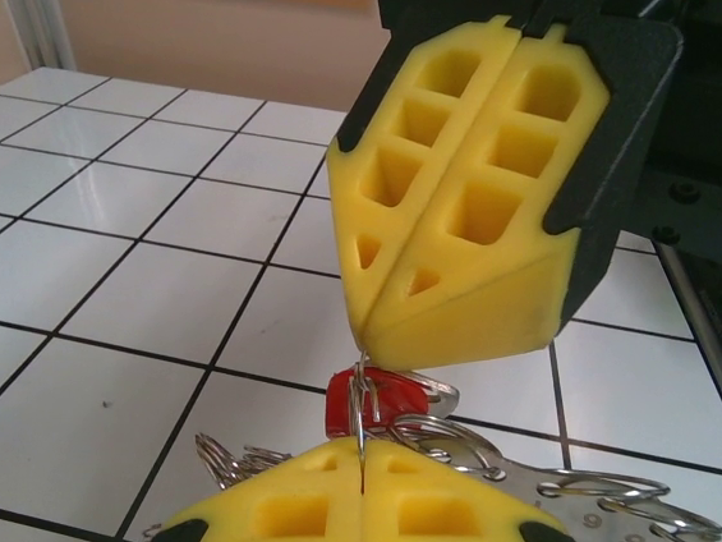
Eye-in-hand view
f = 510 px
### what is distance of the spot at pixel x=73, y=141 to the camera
Around 488 millimetres.

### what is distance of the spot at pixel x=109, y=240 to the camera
Around 373 millimetres.

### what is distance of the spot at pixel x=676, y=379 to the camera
Around 310 millimetres.

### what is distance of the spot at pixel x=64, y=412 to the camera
Around 259 millimetres.

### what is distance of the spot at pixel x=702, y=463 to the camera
Around 266 millimetres.

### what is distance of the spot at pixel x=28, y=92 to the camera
Around 568 millimetres.

